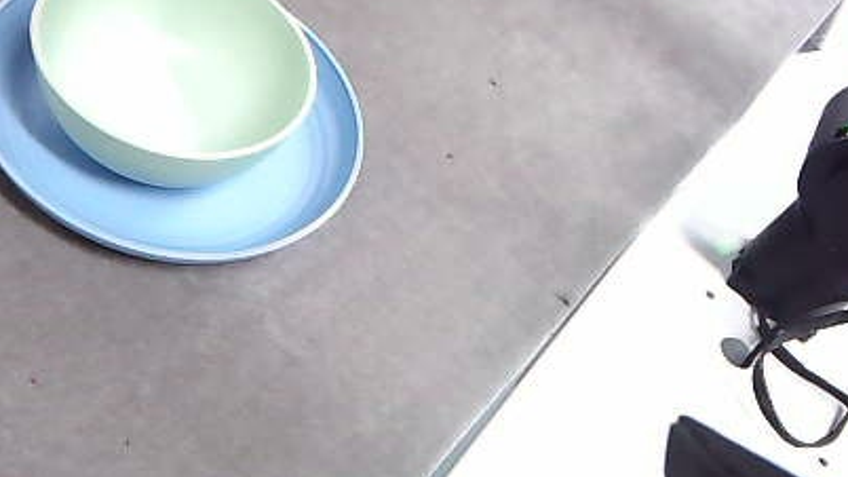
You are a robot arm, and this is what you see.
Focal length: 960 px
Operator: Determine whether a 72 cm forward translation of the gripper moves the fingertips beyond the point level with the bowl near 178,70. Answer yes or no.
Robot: Yes
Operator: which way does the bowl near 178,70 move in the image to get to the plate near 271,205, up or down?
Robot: Down
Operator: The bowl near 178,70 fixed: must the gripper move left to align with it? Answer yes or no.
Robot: Yes
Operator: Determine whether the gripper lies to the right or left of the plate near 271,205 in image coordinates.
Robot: Right
